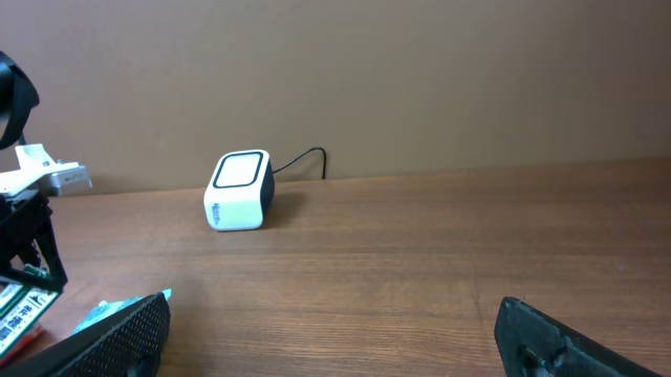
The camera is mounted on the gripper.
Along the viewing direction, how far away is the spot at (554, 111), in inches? 21.4 inches
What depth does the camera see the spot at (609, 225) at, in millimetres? 407 millimetres
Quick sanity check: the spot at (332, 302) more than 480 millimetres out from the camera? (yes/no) no
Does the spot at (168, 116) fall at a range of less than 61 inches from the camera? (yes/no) yes
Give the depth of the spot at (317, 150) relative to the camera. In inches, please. 24.8 inches
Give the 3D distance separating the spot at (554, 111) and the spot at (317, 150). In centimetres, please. 39.8 centimetres
